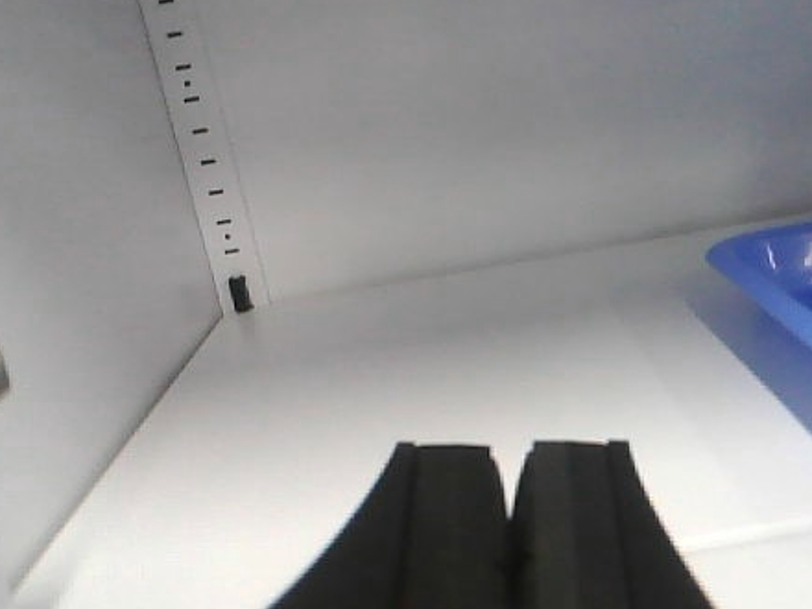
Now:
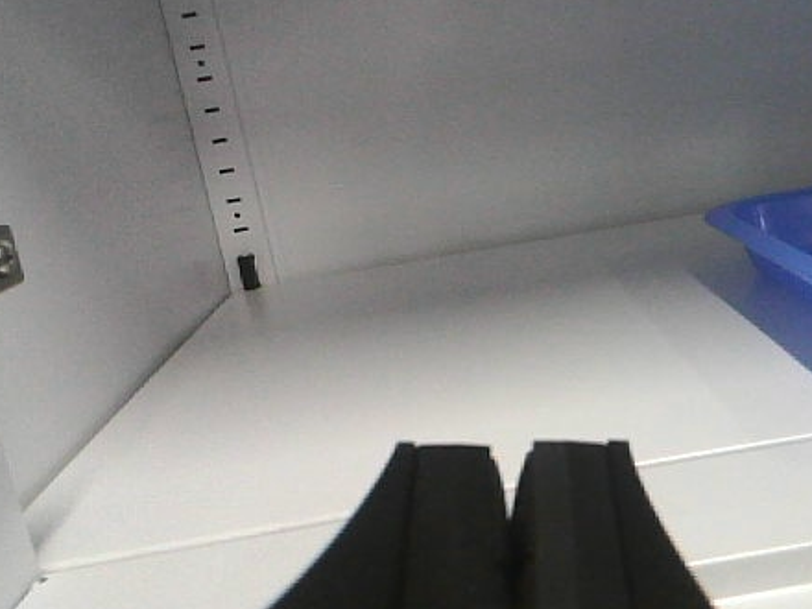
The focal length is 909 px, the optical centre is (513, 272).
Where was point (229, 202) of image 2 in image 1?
[219, 223]
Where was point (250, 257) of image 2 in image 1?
[241, 279]
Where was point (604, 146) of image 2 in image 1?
[600, 164]
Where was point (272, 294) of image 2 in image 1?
[265, 317]
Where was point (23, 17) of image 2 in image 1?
[3, 65]
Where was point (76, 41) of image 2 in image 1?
[59, 79]
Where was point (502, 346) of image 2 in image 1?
[500, 394]
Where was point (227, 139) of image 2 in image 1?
[216, 160]
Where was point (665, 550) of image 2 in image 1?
on the gripper
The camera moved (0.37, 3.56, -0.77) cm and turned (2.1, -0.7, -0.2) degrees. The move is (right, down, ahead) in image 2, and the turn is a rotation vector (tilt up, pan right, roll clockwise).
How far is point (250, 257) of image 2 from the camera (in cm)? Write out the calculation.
Match in image 1: (241, 279)
Lens distortion: small
Without the rotation = (241, 279) rotated by (-2.1, 0.7, 0.2) degrees = (253, 311)
Disparity in y = 311 - 257 = 54 px
Pixels from centre = 311 - 272 = 39 px
Depth = (focal length · move down - pixels from centre · move ahead) / disparity = (909 · 3.56 - 39 · (-0.77)) / 54 = (3236.04 - (-30.03)) / 54 = 3266.07 / 54 = 60.5 cm
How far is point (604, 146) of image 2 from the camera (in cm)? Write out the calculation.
Match in image 1: (600, 164)
Lens distortion: small
Without the rotation = (600, 164) rotated by (-2.1, 0.7, 0.2) degrees = (611, 198)
Disparity in y = 198 - 146 = 52 px
Pixels from centre = 198 - 272 = -74 px
Depth = (focal length · move down - pixels from centre · move ahead) / disparity = (909 · 3.56 - (-74) · (-0.77)) / 52 = (3236.04 - 56.98) / 52 = 3179.06 / 52 = 61.1 cm
